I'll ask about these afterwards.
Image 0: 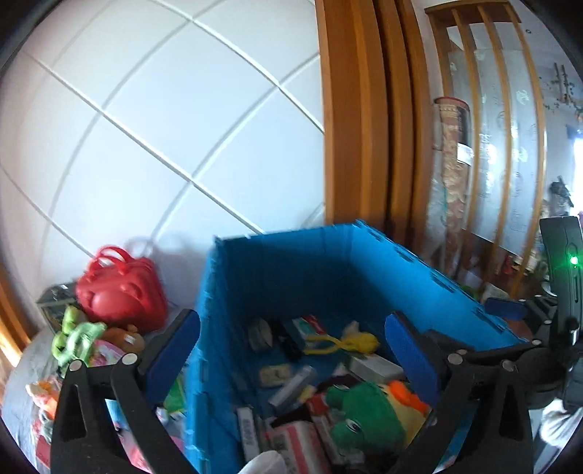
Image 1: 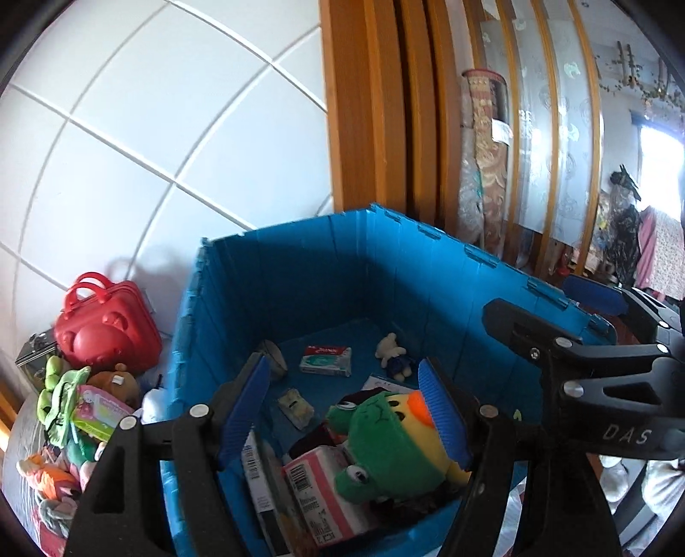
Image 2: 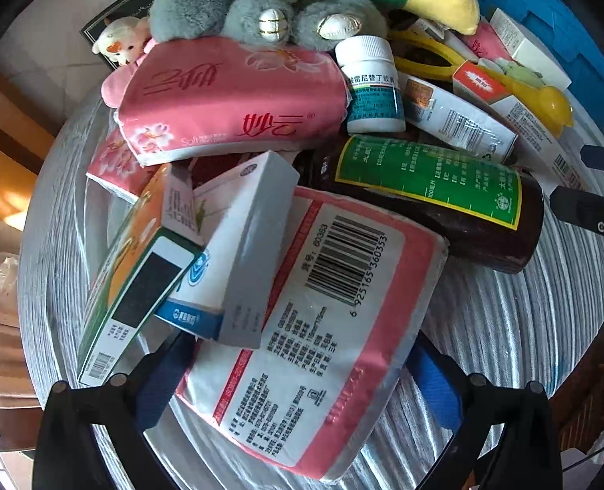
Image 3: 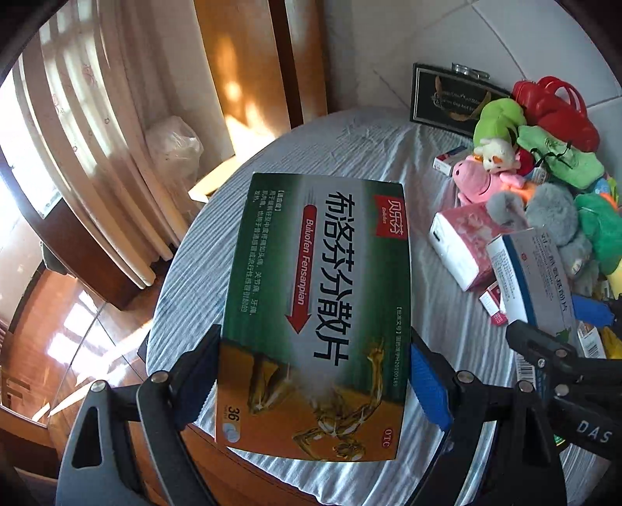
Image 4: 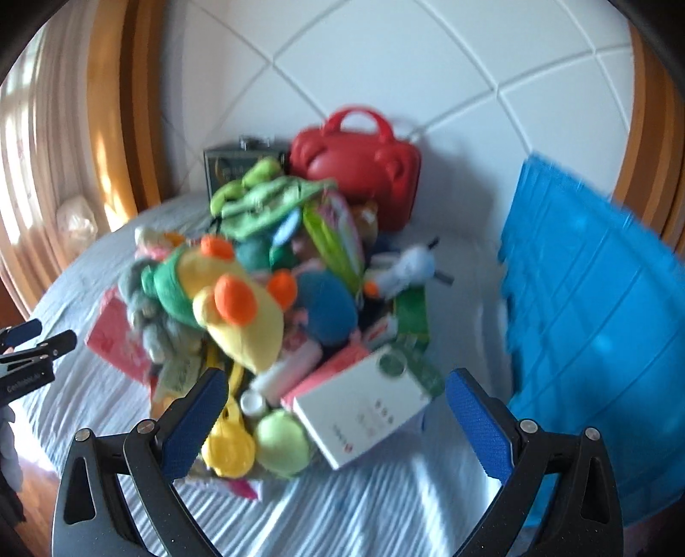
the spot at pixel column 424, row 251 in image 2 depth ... 8.0 centimeters
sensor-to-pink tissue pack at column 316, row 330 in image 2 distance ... 8.0 centimeters
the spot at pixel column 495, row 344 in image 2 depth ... 9.0 centimeters
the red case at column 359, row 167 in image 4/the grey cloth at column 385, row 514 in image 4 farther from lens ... The red case
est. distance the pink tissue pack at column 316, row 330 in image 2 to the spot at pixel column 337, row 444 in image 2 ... 4.5 centimeters
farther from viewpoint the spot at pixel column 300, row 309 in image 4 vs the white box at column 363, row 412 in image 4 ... The spot at pixel column 300, row 309 in image 4
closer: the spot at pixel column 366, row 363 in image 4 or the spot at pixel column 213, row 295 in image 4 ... The spot at pixel column 213, row 295 in image 4
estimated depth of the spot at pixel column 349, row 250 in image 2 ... 8.5 centimeters
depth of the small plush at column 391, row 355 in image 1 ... 53.6 centimeters
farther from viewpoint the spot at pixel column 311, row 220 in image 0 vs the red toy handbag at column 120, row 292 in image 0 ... The spot at pixel column 311, row 220 in image 0
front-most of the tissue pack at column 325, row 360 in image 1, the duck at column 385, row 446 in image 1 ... The duck
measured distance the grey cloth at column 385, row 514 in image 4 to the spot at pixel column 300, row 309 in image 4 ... 25.8 centimeters
